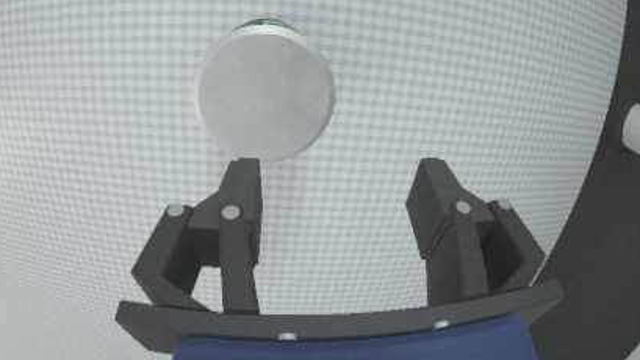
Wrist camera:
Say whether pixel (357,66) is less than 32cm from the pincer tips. yes
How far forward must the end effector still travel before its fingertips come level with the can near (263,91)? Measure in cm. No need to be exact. roughly 7cm
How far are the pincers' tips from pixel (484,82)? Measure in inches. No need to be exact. roughly 10in
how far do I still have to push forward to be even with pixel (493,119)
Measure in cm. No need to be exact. roughly 17cm
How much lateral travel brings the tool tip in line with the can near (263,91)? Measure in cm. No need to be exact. 3cm left
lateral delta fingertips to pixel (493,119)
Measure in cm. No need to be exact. 19cm right
